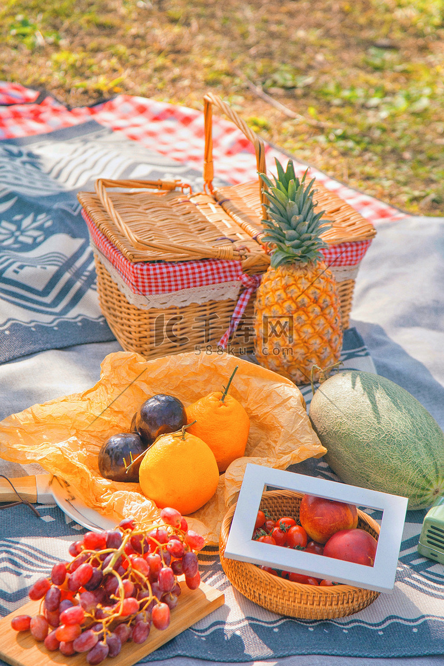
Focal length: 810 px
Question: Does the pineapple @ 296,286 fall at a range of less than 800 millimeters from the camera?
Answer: No.

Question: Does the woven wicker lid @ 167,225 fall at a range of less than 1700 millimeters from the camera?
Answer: Yes.

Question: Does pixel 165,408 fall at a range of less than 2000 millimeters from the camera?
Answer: Yes.

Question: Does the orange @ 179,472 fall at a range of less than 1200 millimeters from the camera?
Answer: Yes.

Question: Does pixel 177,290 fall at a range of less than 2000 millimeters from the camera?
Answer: Yes.

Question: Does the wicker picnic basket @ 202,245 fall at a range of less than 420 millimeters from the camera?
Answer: No.

